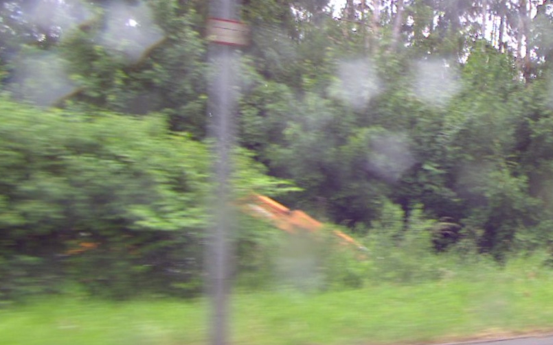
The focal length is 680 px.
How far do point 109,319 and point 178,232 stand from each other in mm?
3093

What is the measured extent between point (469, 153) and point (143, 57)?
9951 millimetres

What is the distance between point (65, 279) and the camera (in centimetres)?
936

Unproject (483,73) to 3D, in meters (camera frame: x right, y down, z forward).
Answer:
(6.92, -3.21, 22.11)

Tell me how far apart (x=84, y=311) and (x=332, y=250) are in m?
4.83

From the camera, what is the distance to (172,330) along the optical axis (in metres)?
6.25

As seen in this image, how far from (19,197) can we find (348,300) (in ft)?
14.5

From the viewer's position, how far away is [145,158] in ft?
31.8

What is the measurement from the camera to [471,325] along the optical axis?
23.9ft

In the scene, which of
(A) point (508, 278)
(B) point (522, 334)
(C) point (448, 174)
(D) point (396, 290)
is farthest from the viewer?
(C) point (448, 174)

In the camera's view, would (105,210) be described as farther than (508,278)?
No

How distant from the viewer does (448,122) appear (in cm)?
1675

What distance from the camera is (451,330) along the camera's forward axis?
711 cm

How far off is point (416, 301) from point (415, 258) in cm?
323

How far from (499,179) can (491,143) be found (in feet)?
4.30

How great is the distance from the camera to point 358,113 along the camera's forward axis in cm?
1789

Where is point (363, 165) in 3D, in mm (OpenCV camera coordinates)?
(2632, -208, 20305)

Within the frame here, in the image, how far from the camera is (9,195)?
960cm

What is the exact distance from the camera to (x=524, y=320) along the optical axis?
25.0 ft

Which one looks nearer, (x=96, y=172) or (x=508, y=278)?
(x=96, y=172)

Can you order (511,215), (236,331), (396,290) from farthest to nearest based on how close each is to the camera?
(511,215), (396,290), (236,331)

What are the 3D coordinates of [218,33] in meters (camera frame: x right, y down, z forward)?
(-0.45, -1.08, 5.78)

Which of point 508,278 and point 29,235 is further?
point 508,278
